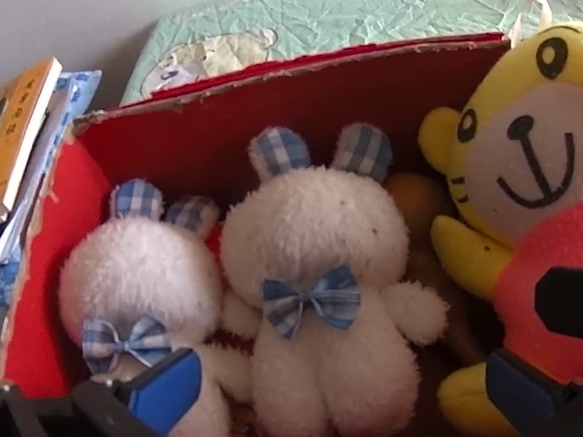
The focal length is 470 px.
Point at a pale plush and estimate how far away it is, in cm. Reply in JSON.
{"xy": [307, 223], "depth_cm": 18.1}
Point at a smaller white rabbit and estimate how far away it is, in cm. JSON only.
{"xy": [145, 277], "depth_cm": 17.5}
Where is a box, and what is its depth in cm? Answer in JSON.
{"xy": [188, 140], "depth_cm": 24.1}
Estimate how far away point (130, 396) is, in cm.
9.3
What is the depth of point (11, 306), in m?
0.153
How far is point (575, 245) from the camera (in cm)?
15.9
